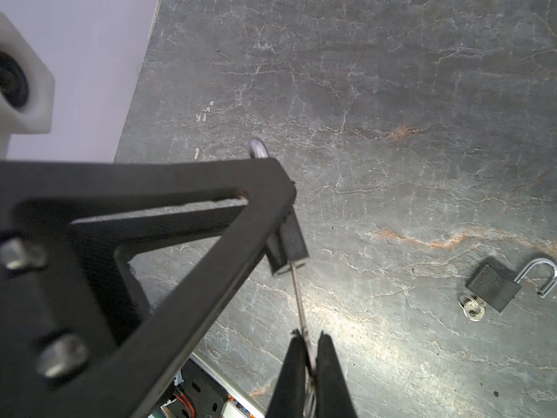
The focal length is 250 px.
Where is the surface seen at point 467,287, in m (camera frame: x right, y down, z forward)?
(0.173, 0.067, 0.214)

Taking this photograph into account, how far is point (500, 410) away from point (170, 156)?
1.558ft

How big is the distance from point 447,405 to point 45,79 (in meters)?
0.359

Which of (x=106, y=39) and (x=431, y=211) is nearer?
(x=431, y=211)

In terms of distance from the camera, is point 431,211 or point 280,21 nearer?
point 431,211

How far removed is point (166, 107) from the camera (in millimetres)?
411

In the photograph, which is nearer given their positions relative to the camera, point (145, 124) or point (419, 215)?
point (419, 215)

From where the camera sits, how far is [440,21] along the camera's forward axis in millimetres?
236

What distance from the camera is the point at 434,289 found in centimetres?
23.5

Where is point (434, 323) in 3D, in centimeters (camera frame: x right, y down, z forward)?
(15.3, 10.5, 23.4)

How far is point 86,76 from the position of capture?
424 mm

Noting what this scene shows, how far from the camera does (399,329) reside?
9.79 inches

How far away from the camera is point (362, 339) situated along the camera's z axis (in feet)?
0.872

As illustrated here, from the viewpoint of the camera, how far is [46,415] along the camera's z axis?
0.048 meters

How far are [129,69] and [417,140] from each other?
1.523 feet

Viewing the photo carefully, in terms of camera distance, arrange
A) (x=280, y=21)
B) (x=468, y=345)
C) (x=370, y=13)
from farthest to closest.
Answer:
1. (x=280, y=21)
2. (x=370, y=13)
3. (x=468, y=345)

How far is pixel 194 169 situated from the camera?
7.8cm

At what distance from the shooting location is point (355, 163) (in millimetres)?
273

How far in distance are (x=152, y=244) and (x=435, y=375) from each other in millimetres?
275

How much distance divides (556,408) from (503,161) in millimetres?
202

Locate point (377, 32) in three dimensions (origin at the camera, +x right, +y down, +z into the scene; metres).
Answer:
(0.109, -0.181, 0.265)

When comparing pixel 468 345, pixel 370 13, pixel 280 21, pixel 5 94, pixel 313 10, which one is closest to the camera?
pixel 5 94

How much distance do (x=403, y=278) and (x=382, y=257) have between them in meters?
0.027
